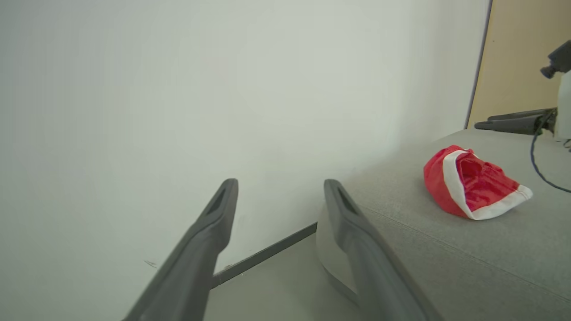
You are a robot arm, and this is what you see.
front-most of the plain white wall at (178, 88), point (396, 104) ... plain white wall at (178, 88)
front-most of point (485, 57), point (82, 121) ... point (82, 121)
front-most of point (97, 41), point (430, 71) ... point (97, 41)
Distance (point (142, 135), the plain white wall at (178, 88)) (cm) ... 14.1
range to point (142, 135) (cm) ... 50.1
real distance point (430, 71) to point (485, 57) (cm) ... 48.4
estimated depth of point (438, 155) (cm) ... 46.4
d(point (82, 121), point (97, 41)) (cm) ... 16.5
